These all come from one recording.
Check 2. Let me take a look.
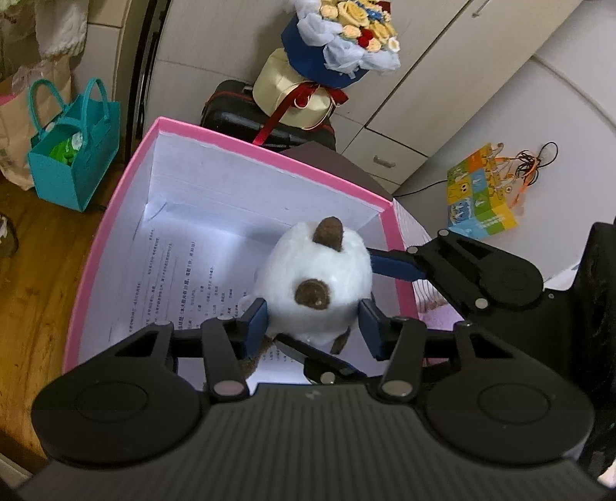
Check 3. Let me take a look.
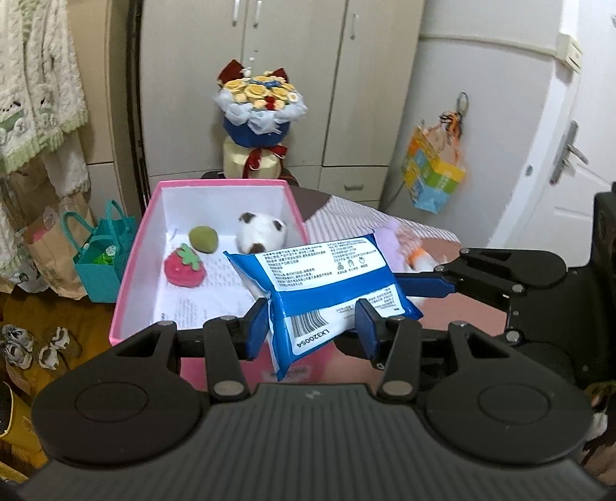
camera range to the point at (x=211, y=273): 41 cm
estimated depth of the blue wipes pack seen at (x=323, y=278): 17 cm
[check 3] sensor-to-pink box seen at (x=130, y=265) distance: 26 cm
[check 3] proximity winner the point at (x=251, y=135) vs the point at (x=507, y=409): The point at (x=507, y=409)
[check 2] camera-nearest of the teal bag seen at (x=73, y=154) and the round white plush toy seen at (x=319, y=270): The round white plush toy
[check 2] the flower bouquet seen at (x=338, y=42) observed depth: 42 cm
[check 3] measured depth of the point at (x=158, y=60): 71 cm
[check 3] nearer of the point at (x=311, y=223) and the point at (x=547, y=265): The point at (x=547, y=265)
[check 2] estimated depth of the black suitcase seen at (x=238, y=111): 62 cm
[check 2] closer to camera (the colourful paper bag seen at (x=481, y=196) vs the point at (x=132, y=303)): The point at (x=132, y=303)
